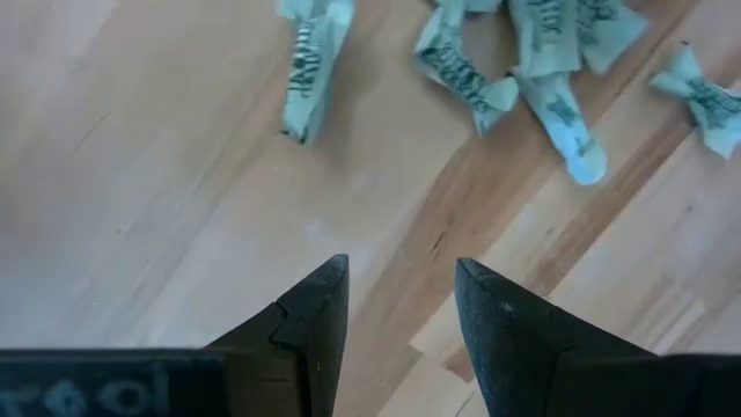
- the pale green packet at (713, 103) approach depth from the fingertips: 8.1 centimeters
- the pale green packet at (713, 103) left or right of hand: Right
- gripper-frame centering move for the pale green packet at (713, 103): Right: 14.6 centimeters, then up: 4.4 centimeters
